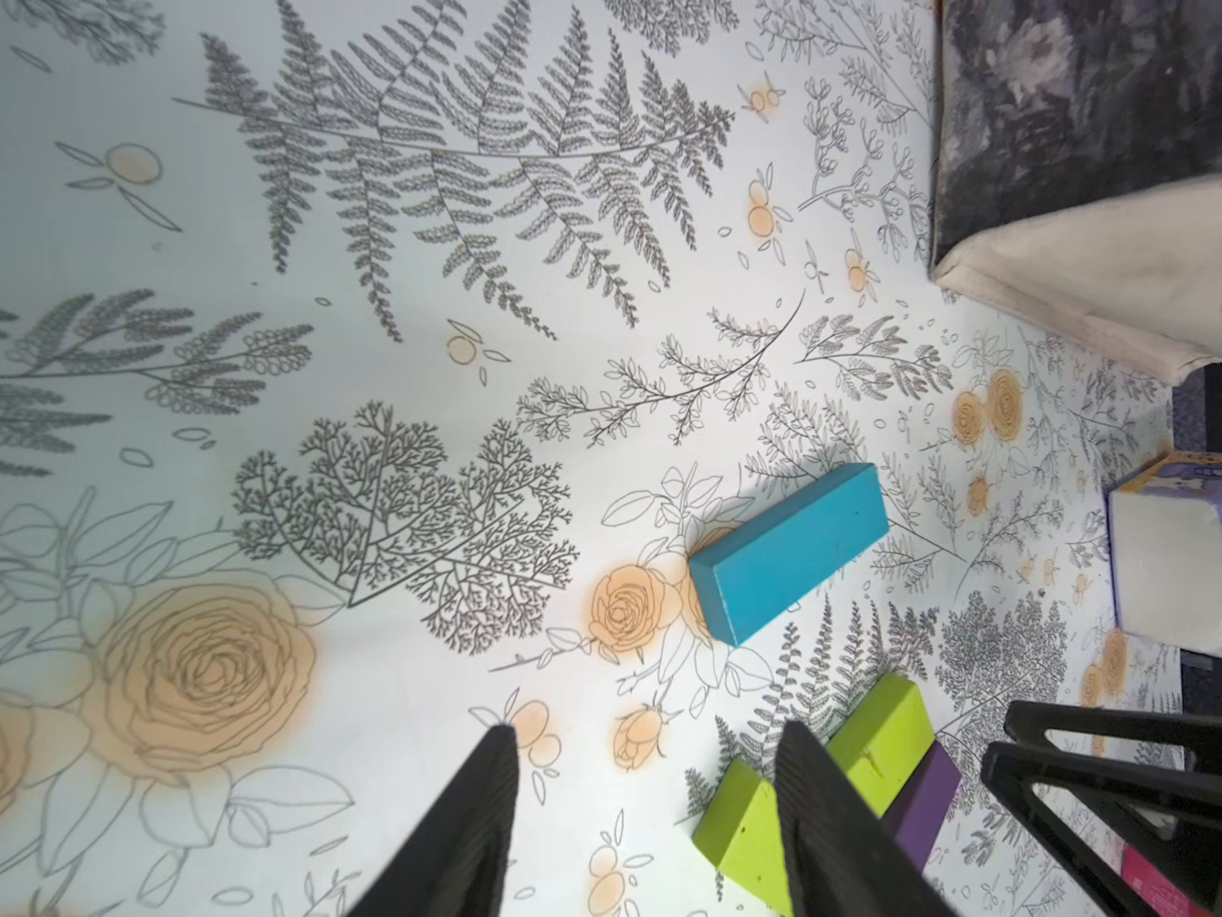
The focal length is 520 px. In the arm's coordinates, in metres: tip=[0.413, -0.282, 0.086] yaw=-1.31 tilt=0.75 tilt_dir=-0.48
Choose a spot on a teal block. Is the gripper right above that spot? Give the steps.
Teal block: at (788, 555)
Where the gripper would land: (521, 655)
Gap right in the picture: about 0.091 m
Gap up in the picture: about 0.022 m
Picture right, in the arm's axes = (cos(yaw), sin(yaw)) = (cos(-1.31), sin(-1.31)) = (0.258, -0.966)
Picture up, in the arm's axes = (-sin(yaw), cos(yaw)) = (0.966, 0.258)
Move = gap right * picture right + gap up * picture up = 0.091 * (0.258, -0.966) + 0.022 * (0.966, 0.258) = (0.045, -0.082) m
Goal = tip + move = (0.413, -0.282) + (0.045, -0.082) = (0.458, -0.364) m
Length of the move = sqrt(0.045^2 + (-0.082)^2) = 0.094 m
Lined up (within 0.02 m)? 0.094 >= 0.02, so no
